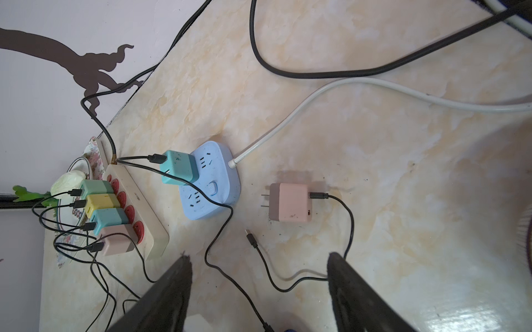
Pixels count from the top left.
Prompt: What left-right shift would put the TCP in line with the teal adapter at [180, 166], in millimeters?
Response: left by 113

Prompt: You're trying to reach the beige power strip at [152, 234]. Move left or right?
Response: left

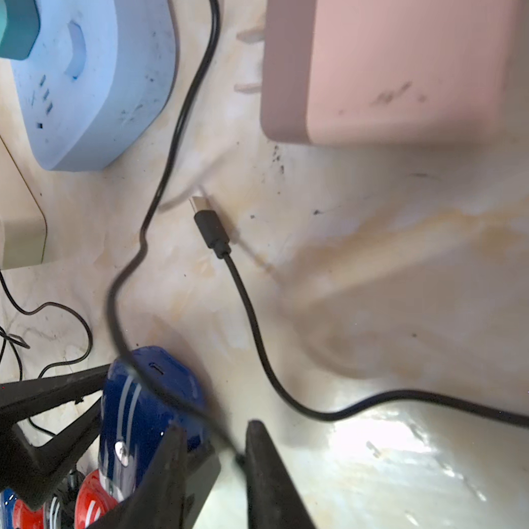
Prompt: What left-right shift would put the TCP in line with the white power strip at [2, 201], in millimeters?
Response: left by 159

